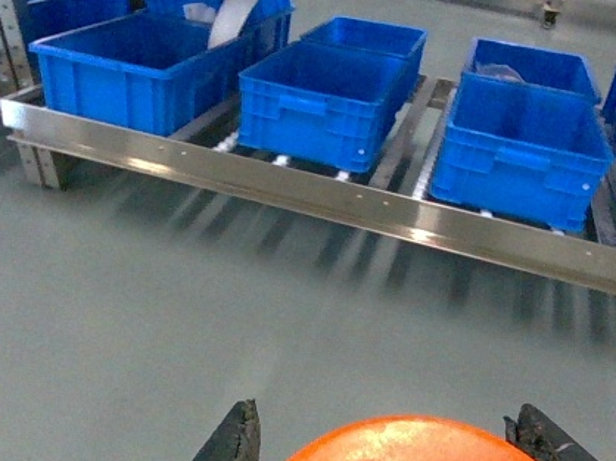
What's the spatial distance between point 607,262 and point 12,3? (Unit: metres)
1.50m

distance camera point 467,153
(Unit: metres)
1.25m

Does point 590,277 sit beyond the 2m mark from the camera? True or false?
false

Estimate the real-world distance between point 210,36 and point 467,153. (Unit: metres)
0.88m

